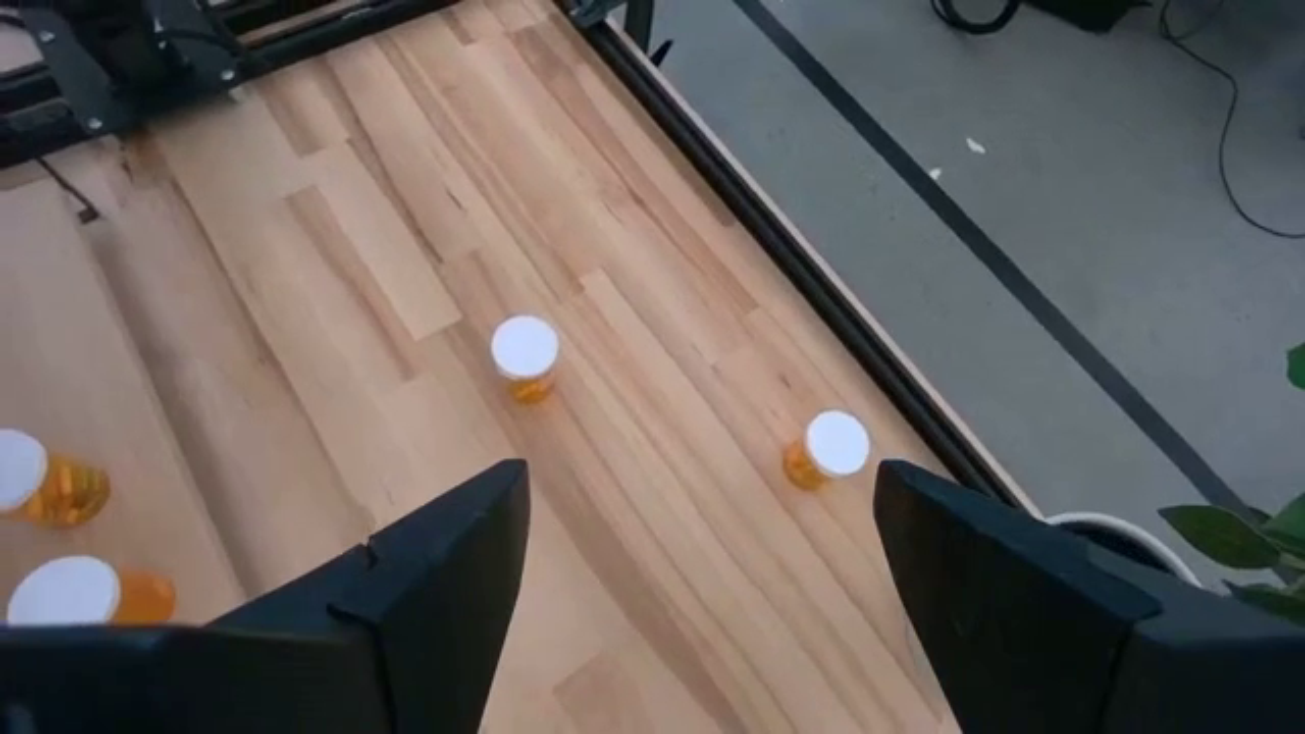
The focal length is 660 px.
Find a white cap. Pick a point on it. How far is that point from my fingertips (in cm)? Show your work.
Where the fingertips would meet: at (712, 484), depth ≈ 10.9 cm
White cap: at (523, 345), depth ≈ 45.4 cm
Forward = object depth - fingertip depth = 45.4 - 10.9 = 34.5 cm
Right of the fingertips ≈ -9.6 cm
Down from the fingertips ≈ -3.6 cm
Total distance = √(forward² + right² + down²) = √(34.5² + (-9.6)² + (-3.6)²) = 36.0 cm
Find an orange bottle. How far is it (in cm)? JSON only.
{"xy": [78, 592], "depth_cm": 33.0}
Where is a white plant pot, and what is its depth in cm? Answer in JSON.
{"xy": [1104, 522], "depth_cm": 37.9}
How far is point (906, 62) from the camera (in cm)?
192.2
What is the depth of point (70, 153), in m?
0.543
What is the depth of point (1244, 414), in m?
1.587
